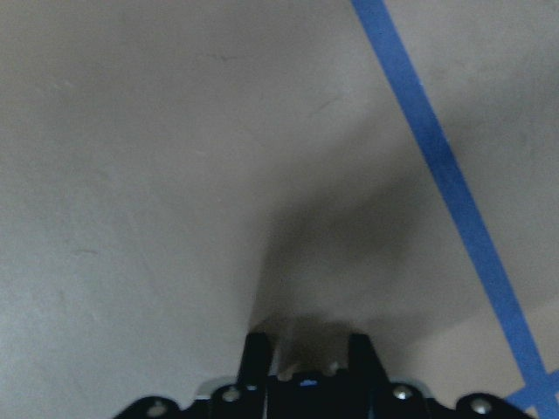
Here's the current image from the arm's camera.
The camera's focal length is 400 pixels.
* **the surface at (31, 306) distance to camera (centimetres):** 14.7
* **distance from camera to the surface at (27, 292) (centimetres):** 14.7
* **the surface at (210, 30) depth (from camera) (centimetres):** 13.8
* **measured depth of the surface at (523, 153) (centimetres):** 15.3
